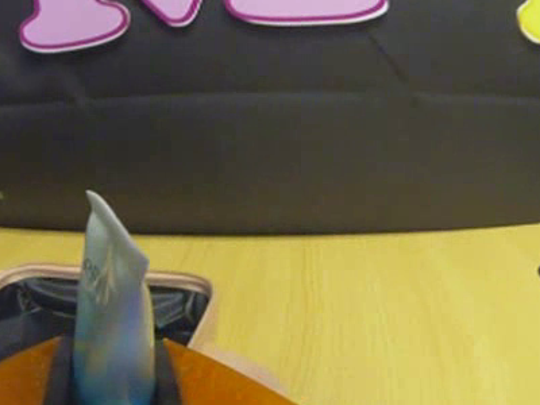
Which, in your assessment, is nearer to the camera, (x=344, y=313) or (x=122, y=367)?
(x=122, y=367)

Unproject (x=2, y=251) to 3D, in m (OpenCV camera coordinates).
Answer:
(-0.348, 0.080, 0.483)

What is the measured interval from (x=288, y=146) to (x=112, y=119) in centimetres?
19.0

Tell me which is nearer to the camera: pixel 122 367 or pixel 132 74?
pixel 122 367

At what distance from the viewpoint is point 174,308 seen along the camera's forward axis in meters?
0.34

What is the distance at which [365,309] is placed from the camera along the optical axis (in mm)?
399

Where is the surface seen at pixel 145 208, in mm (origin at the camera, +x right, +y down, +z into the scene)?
(-149, 9, 500)

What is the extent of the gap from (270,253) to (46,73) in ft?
1.11

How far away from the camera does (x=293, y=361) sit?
33.5 cm

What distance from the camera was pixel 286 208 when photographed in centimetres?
50.5

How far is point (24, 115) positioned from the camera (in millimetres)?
411

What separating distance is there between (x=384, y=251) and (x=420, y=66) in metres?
0.23

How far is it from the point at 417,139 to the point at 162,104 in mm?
283

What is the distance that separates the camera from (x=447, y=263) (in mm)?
469

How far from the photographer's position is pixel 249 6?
36.8cm

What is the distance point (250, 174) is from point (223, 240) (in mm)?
108

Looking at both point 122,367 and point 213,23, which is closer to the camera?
point 122,367

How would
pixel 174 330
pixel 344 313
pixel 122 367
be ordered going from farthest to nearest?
pixel 344 313 > pixel 174 330 > pixel 122 367

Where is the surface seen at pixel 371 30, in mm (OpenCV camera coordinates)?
(115, -184, 389)

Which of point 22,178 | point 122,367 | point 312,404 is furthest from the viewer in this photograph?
point 22,178

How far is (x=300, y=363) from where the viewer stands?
0.33m

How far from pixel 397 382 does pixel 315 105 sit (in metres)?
0.30

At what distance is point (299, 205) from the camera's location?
50.3cm
